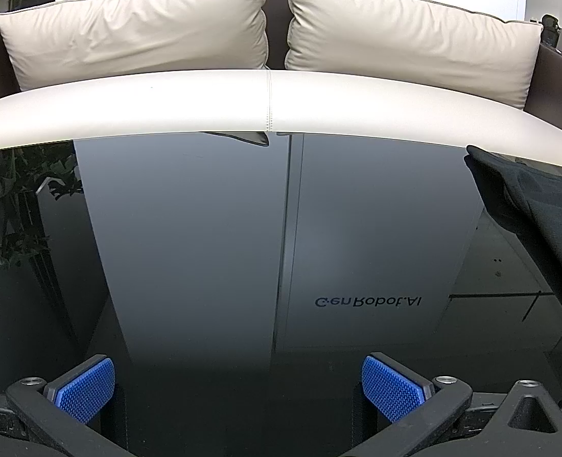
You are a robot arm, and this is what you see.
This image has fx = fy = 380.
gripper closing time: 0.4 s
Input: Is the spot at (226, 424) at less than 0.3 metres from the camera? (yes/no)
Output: yes
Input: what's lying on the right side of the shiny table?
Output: a piece of dark fabric is lying on the right side of the table.
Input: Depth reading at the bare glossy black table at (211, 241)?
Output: ~0.241 metres
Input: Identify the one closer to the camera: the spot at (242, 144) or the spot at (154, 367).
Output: the spot at (154, 367)
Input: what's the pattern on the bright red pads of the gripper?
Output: the pads are blue, not red, with a fine textured pattern
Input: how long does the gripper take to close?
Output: 0.4 s
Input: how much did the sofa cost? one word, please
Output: unknown
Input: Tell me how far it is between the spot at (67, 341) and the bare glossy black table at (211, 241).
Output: ~0.110 metres
